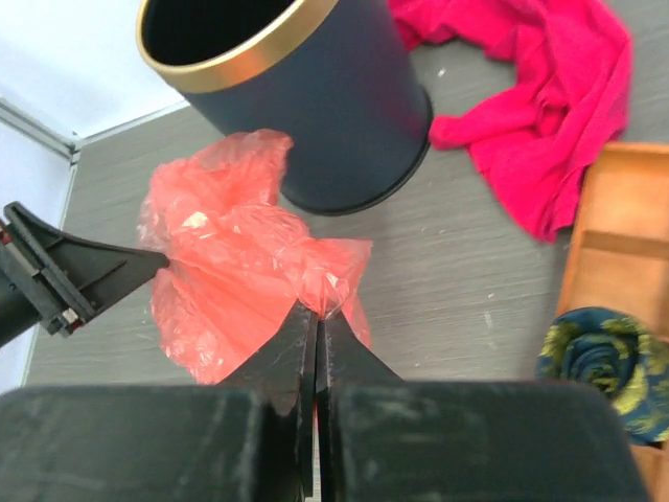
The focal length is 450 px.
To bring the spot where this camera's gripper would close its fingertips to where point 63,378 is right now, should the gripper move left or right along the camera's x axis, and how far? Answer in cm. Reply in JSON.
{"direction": "left", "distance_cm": 41.1}

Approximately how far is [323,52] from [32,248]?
0.868ft

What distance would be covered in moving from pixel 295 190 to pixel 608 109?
332 mm

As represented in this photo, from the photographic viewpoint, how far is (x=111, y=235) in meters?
0.749

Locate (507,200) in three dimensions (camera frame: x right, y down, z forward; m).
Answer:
(0.181, -0.053, 0.475)

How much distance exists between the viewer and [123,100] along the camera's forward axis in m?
0.831

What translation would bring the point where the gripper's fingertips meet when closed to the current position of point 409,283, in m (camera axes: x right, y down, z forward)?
(0.089, 0.017, 0.357)

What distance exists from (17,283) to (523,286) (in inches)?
17.09

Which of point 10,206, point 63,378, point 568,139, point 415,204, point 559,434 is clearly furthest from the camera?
point 63,378

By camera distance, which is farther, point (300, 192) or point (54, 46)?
point (54, 46)

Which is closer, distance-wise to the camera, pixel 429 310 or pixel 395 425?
pixel 395 425

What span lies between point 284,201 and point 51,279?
0.348 metres

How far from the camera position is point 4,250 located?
0.300m

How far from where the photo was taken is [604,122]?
418 mm

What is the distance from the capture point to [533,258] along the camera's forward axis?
18.11 inches

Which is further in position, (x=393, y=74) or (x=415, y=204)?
(x=415, y=204)

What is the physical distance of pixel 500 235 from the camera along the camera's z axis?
48.2 cm

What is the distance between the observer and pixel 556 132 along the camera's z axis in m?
0.463

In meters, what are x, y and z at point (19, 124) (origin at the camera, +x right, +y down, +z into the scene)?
(-0.605, -0.242, 0.852)

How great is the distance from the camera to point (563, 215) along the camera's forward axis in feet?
1.354

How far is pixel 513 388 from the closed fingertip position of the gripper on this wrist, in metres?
0.116

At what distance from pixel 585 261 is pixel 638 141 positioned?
13.9 centimetres

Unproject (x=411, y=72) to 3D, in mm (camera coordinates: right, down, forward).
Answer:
(84, -195, 497)

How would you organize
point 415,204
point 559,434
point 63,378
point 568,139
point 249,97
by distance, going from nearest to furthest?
point 559,434 < point 249,97 < point 568,139 < point 415,204 < point 63,378

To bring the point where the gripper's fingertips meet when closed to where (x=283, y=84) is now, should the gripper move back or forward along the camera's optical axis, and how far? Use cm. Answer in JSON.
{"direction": "forward", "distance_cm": 22.7}

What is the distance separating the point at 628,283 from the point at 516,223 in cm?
11.7

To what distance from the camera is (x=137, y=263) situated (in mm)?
366
